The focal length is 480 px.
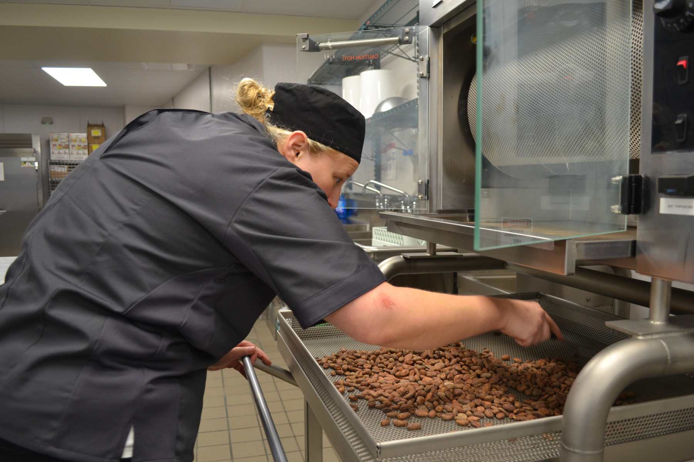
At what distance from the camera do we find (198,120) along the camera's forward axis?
0.90 m

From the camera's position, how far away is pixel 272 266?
2.35ft

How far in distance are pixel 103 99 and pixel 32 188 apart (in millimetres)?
1940

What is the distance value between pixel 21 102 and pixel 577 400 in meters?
10.0

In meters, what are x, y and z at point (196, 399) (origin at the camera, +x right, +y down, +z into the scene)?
(-0.27, 0.30, 0.86)

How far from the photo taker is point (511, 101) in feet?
2.13

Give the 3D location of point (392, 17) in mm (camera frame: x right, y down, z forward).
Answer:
(290, -1366, 3070)

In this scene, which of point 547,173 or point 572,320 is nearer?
point 547,173

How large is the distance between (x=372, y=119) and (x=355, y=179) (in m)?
0.63

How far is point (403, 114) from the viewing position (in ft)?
7.39

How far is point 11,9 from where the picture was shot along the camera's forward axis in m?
3.99

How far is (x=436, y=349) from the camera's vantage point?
1.06 metres

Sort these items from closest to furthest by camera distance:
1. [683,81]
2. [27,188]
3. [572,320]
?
[683,81] < [572,320] < [27,188]

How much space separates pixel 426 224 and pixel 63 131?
32.0ft

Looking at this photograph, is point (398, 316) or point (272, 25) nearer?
point (398, 316)

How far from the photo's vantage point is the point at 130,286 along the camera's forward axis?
2.50 feet

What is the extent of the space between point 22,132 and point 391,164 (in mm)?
8538

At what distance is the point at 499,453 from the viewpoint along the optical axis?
1.87ft

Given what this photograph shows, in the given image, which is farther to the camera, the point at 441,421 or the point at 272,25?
the point at 272,25

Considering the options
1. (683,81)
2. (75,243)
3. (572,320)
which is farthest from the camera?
(572,320)

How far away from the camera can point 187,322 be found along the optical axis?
2.51 ft

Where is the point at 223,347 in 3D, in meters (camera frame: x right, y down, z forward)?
(-0.22, 0.20, 0.84)

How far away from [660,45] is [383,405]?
2.06ft
